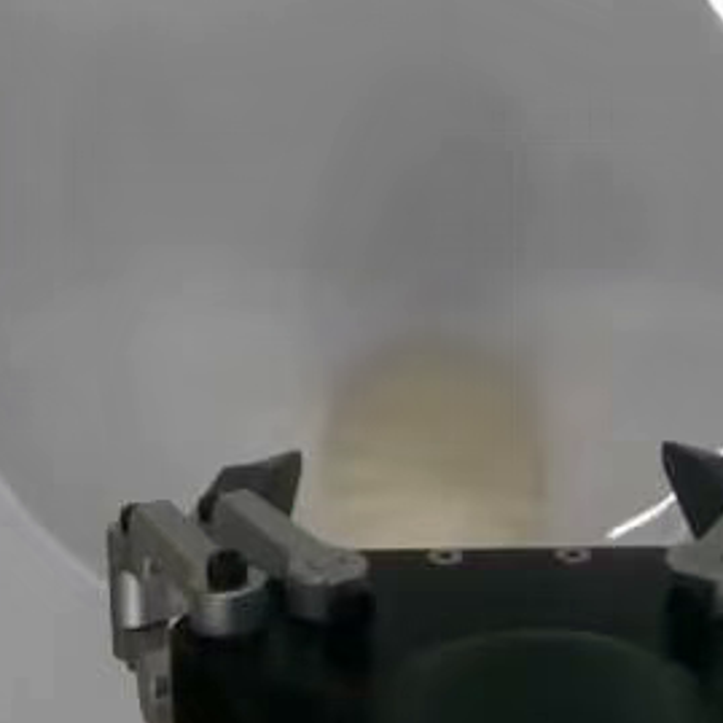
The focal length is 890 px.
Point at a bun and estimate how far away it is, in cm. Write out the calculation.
Position in the image: (436, 431)
Edges: (313, 447), (544, 447)
Size in the image = 544 - 313 = 231 px
True size ≈ 8.6 cm
Depth = focal length · true size / size in the image = 890 · 8.6 / 231 = 33.1 cm
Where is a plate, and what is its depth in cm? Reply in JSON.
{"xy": [119, 157], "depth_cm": 28.3}
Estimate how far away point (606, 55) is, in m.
0.318
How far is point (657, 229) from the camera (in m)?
0.330
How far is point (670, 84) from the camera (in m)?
0.322
